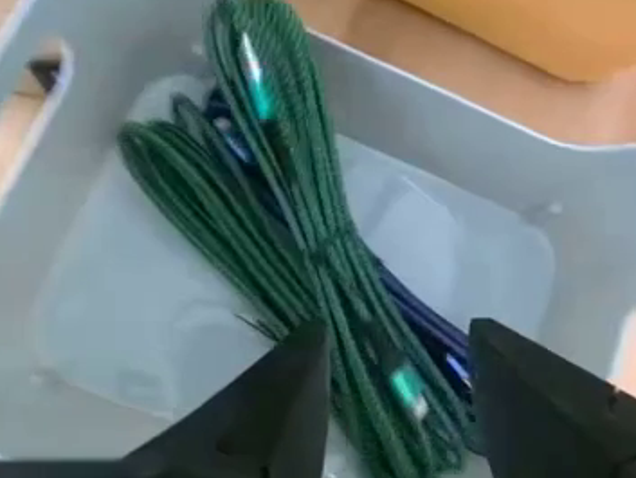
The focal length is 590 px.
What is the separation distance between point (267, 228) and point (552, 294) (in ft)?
0.389

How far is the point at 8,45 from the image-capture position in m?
0.144

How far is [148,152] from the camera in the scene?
7.92 inches

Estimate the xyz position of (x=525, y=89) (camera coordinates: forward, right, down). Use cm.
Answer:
(25.1, 9.1, -6.6)

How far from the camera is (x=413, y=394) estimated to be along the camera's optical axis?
0.612ft

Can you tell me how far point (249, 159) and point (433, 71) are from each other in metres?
0.096

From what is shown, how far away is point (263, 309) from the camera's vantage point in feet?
0.677

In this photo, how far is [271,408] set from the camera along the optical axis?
7.0 cm

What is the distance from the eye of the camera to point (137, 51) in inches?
7.71

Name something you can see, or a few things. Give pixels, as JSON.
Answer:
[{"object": "blue cable", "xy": [427, 341]}, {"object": "green braided cable", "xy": [292, 188]}]

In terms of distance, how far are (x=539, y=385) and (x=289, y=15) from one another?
0.131 m

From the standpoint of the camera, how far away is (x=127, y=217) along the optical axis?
215 millimetres

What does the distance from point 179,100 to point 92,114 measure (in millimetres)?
29

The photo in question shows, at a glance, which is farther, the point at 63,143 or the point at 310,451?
the point at 63,143

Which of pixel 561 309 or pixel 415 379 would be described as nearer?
pixel 415 379

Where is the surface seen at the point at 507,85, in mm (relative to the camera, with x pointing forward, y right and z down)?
(250, 83, -67)

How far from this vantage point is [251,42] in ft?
0.550

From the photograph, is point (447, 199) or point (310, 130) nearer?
point (310, 130)
